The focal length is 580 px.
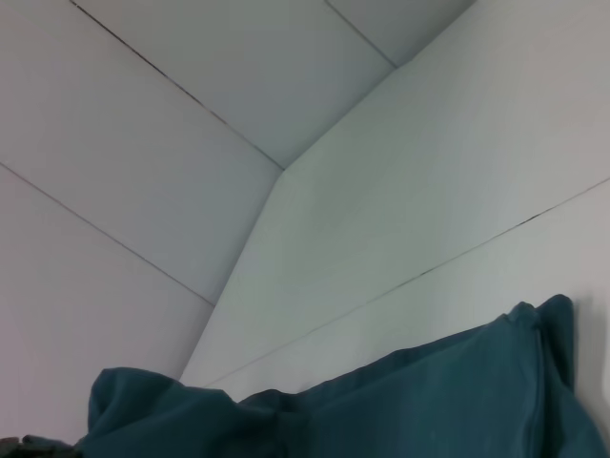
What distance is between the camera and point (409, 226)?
2.054 ft

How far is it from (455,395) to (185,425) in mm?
202

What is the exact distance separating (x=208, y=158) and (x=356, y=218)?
0.56m

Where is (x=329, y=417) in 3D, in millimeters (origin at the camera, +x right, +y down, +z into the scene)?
(16, 160, 501)

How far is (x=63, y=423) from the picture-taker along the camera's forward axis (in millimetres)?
888

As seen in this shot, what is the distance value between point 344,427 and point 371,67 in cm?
76.7

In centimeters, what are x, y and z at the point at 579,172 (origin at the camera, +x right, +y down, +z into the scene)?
(20.4, -4.5, 44.4)

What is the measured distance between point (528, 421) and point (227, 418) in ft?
0.77

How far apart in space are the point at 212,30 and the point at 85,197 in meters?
0.40

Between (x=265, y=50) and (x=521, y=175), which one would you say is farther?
(x=265, y=50)

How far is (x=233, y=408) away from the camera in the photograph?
0.47 m

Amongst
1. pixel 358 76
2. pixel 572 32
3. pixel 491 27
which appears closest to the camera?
pixel 572 32

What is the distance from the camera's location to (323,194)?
0.97m

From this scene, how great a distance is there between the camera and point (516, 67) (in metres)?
0.66

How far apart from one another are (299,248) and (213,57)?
48.8cm

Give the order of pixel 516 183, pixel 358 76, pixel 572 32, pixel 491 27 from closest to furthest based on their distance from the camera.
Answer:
1. pixel 516 183
2. pixel 572 32
3. pixel 491 27
4. pixel 358 76

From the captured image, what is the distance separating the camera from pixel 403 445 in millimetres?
411

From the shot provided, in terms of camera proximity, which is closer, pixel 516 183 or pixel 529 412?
pixel 529 412

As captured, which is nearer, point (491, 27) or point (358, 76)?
point (491, 27)

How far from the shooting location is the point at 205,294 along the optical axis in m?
1.12

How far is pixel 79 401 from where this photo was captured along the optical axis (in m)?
0.92

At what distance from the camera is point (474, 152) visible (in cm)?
60.8

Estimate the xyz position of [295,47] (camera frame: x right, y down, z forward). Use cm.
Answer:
(-2.8, -34.7, 109.2)
